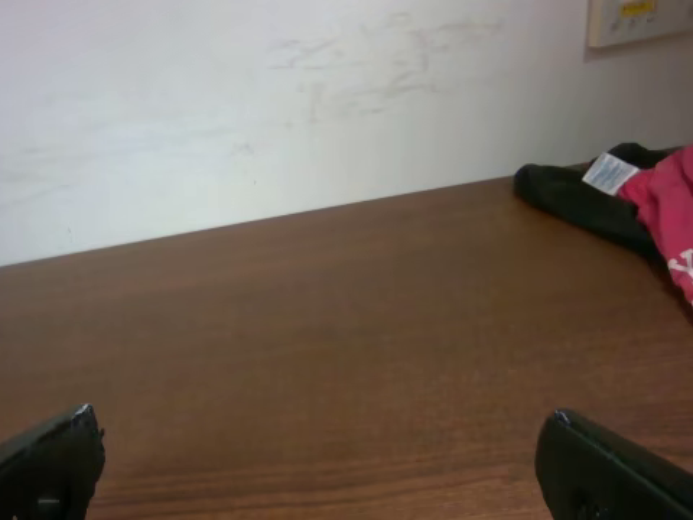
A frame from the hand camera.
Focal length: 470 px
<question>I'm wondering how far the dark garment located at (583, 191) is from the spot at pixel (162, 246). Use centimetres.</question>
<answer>50.4</answer>
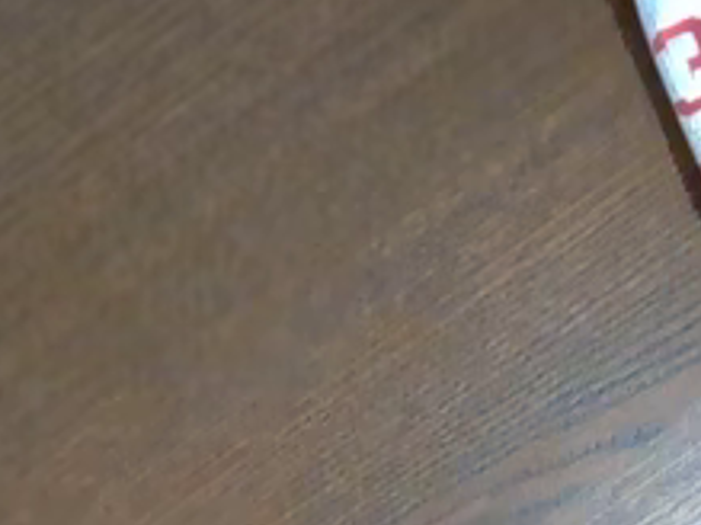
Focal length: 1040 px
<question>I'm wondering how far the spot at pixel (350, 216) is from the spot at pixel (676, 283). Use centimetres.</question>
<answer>10.4</answer>
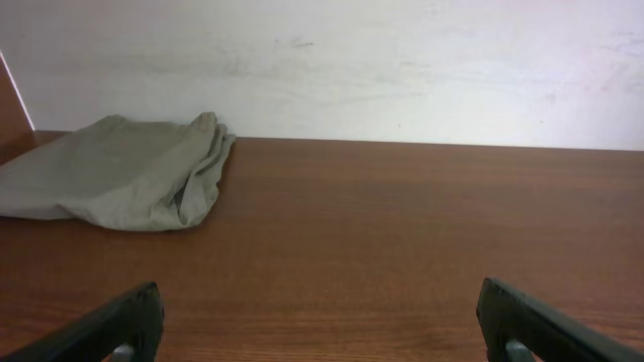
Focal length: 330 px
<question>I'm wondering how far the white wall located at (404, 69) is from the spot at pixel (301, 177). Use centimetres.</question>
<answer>26.2</answer>
